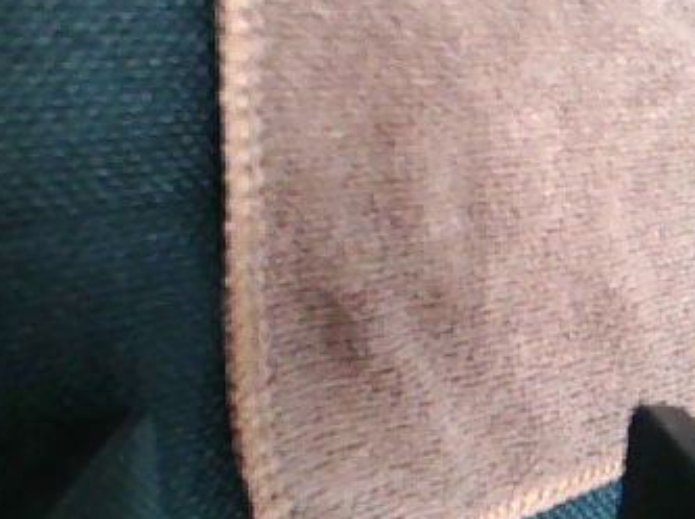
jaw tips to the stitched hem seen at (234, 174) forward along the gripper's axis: 18 millimetres
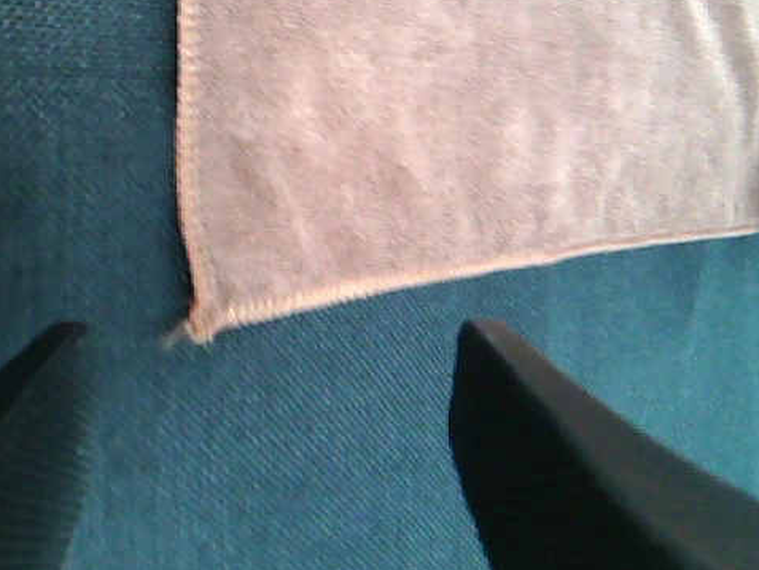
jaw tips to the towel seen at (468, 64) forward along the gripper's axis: 132 millimetres
